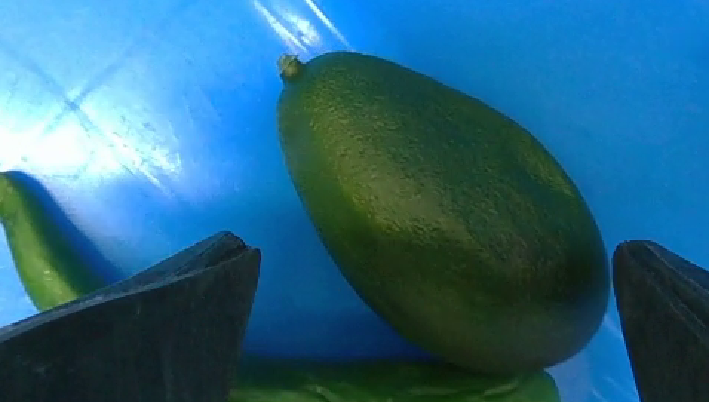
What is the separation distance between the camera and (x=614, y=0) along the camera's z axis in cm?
9.8

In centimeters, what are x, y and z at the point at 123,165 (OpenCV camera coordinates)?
(-5.9, -1.0, 17.5)

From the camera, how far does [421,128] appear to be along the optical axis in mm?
143

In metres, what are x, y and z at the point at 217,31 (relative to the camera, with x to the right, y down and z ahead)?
(-0.036, -0.045, 0.175)

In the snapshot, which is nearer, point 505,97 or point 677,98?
point 677,98

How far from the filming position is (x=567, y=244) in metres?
0.144

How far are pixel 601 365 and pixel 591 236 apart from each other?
0.075m

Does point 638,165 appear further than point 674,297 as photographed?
Yes

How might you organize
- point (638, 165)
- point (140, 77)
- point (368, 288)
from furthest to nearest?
1. point (140, 77)
2. point (368, 288)
3. point (638, 165)

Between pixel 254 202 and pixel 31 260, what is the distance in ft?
0.175

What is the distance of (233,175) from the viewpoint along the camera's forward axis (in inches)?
7.07

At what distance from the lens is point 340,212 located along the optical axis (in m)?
0.145

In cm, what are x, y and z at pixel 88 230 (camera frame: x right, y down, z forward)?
(-6.7, 0.7, 17.5)

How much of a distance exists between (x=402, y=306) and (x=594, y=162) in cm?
5.5

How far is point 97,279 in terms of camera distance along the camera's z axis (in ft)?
0.565

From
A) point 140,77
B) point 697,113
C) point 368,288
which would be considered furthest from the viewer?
point 140,77

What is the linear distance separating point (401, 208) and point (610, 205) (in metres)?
0.054

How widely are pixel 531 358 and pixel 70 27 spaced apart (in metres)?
0.141

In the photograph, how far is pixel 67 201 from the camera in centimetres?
17.3

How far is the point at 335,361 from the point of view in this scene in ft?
0.577

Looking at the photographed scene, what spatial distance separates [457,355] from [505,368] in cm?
1.4

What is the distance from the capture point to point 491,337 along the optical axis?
0.480 feet

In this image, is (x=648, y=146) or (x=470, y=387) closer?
(x=648, y=146)
